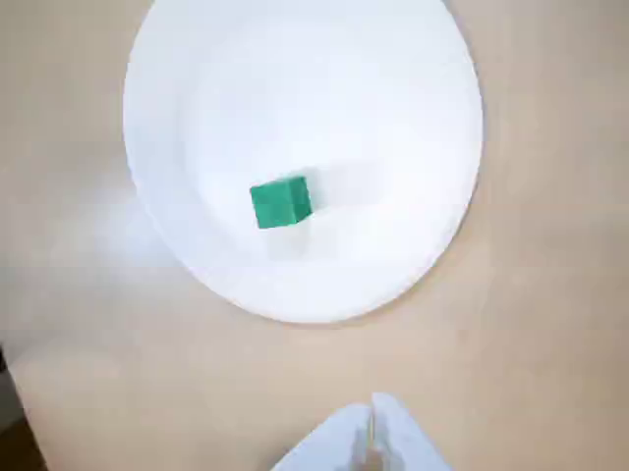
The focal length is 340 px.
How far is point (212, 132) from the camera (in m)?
0.19
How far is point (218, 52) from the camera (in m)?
0.17
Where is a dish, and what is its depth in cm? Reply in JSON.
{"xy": [393, 118], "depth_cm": 16.1}
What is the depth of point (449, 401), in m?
0.20
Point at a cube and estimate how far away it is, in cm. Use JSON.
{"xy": [282, 203], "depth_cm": 17.7}
